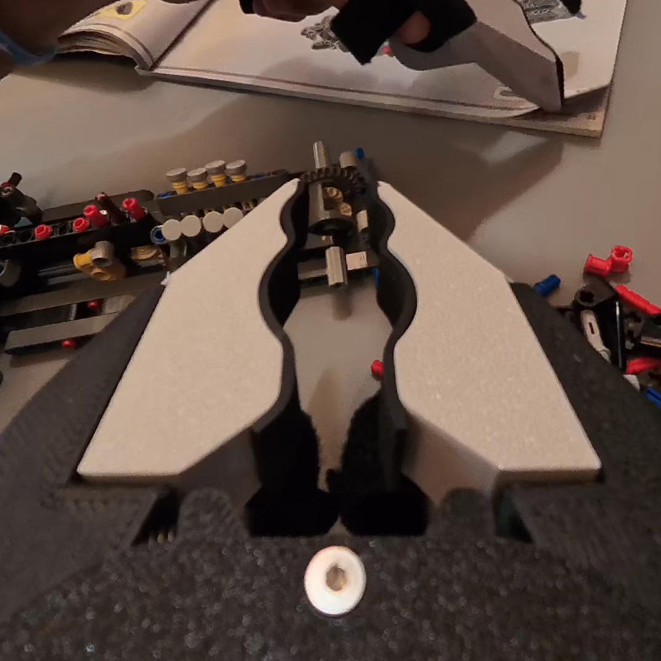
> Say whether point (108, 451) is located less than 10 centimetres from the camera that shot this. Return a boolean.
true
> Determine the additional camera distance of point (21, 343) over point (347, 27). Round it. Don't use digits.
four centimetres
> Let me know whether point (264, 423) is farther from the camera than 10 centimetres. Return a boolean.
false
> closer one? point (434, 463) / point (275, 228)
point (434, 463)
> Depth to point (243, 327), please. Round it. Don't use digits.
nine centimetres
> Please estimate how far point (347, 27) lies from point (264, 423). Round it. Don't use digits.
sixteen centimetres
